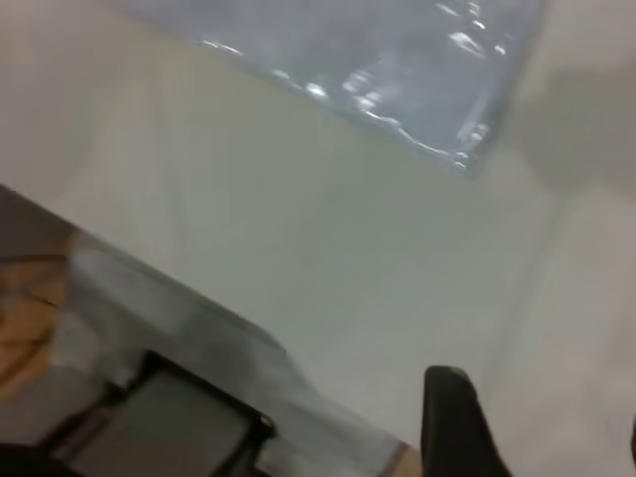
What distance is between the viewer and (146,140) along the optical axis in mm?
395

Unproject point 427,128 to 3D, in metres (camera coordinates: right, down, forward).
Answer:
(0.062, -0.063, 0.329)

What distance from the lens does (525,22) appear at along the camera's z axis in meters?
0.29

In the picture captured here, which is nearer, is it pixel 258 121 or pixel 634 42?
pixel 634 42

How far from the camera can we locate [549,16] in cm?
28.7

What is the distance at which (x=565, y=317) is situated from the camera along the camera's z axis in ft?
1.14

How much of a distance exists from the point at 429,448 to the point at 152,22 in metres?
0.33

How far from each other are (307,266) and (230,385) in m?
0.45

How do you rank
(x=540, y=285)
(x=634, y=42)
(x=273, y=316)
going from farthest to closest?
1. (x=273, y=316)
2. (x=540, y=285)
3. (x=634, y=42)

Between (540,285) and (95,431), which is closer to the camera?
(540,285)

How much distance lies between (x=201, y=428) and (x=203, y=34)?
547 mm

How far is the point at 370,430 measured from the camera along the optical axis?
2.432ft

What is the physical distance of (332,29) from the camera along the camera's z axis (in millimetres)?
322

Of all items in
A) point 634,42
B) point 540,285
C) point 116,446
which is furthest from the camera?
point 116,446

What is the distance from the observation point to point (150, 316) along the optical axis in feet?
2.59

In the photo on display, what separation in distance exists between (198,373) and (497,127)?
0.59 meters

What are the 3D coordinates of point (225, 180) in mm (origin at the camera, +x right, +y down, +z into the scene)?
(-56, -41, 387)

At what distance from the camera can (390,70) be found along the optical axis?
32.2 cm

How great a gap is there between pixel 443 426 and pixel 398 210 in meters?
0.26

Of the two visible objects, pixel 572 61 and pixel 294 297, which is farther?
pixel 294 297

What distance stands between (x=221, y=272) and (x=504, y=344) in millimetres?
190

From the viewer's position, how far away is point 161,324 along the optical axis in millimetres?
790

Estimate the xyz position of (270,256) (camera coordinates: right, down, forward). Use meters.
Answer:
(-0.028, 0.009, 0.399)
